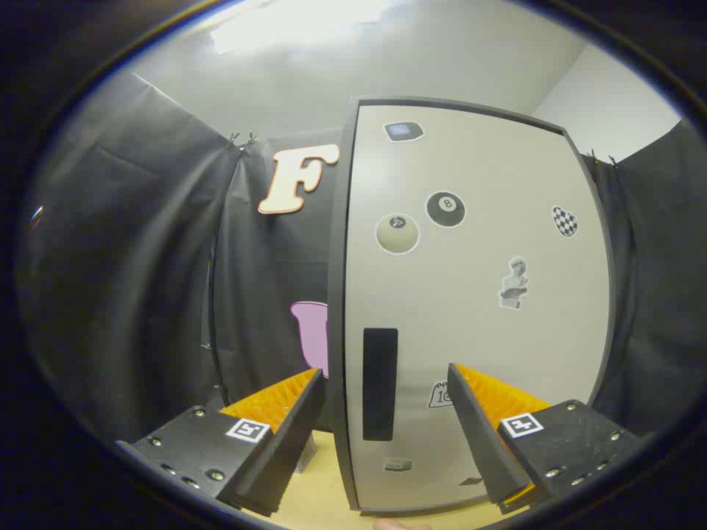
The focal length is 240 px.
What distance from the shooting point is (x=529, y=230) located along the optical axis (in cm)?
19.5

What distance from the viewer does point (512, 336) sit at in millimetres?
177

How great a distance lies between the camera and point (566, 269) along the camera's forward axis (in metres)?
0.179

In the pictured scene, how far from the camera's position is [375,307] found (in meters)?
0.201

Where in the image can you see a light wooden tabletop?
[323, 485]

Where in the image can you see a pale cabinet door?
[477, 294]

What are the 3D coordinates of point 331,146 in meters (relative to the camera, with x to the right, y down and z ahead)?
(-0.092, -0.470, 0.742)

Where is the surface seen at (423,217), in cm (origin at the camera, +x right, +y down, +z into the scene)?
(6.4, -5.1, 21.4)

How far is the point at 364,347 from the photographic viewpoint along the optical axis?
0.191 metres

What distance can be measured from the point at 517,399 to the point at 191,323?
0.902 metres

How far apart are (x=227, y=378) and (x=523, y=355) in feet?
2.701

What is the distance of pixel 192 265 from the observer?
0.697 meters

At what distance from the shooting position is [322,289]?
65.0 cm

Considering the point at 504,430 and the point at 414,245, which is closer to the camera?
the point at 504,430

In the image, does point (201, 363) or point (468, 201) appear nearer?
point (468, 201)

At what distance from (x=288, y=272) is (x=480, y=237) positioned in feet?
1.851

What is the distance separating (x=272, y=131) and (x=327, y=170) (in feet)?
1.277

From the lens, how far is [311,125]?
78.7 cm

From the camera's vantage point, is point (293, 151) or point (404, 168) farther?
point (293, 151)
